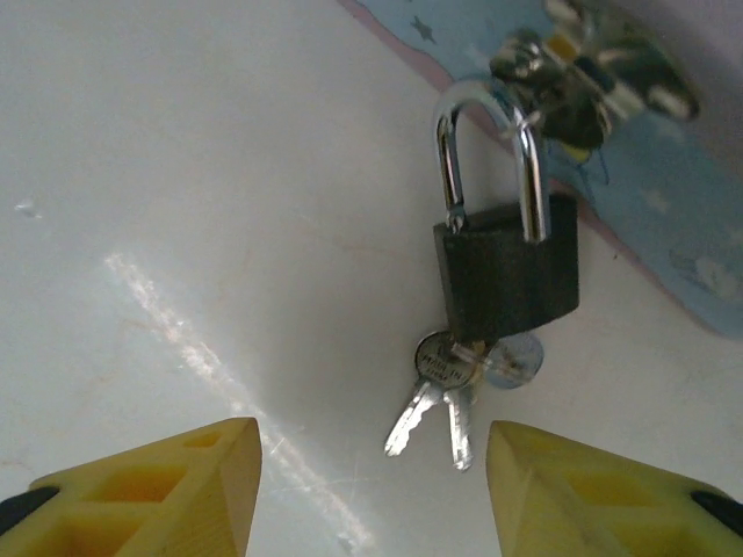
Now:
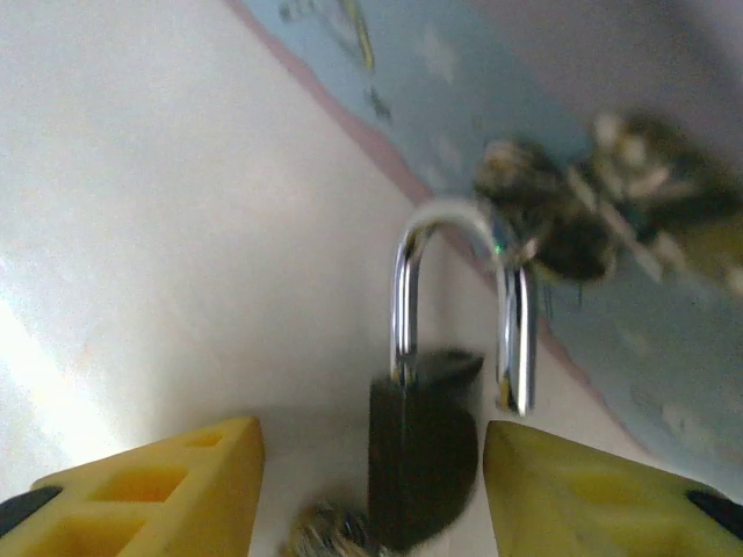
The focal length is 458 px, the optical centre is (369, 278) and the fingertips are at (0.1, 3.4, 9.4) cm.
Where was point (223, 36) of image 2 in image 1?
out of view
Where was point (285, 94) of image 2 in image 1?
[348, 36]
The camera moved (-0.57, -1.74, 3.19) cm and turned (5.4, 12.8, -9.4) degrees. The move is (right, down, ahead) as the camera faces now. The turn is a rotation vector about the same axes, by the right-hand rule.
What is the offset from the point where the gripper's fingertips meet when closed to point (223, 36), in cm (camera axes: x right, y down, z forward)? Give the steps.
Same point in image 1: out of view, so can't triangulate
Estimated depth: about 9.2 cm
Right of the camera = (x - centre x) * depth / focal length = (223 - 369) * 9.2 / 458 = -2.9 cm
Down from the camera = (y - centre y) * depth / focal length = (36 - 278) * 9.2 / 458 = -4.9 cm
Offset = (right, down, depth) - fingertips = (-2.9, -4.9, 9.2) - (0.1, 3.4, 9.4) = (-3.0, -8.3, -0.2) cm
Would closing now pinch that exact spot? no
